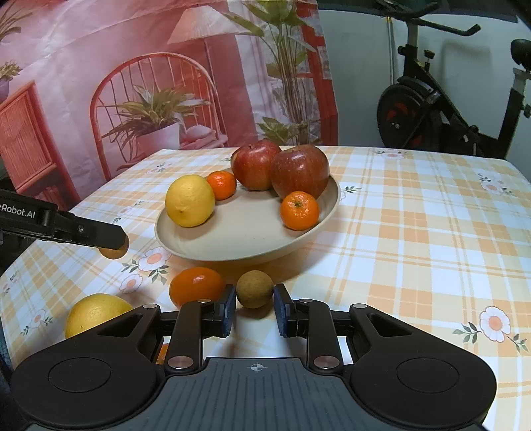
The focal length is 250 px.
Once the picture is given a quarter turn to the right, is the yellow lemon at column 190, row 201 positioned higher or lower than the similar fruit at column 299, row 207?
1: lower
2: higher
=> 2: higher
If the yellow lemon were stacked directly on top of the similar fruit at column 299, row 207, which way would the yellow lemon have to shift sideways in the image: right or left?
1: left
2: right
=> 2: right
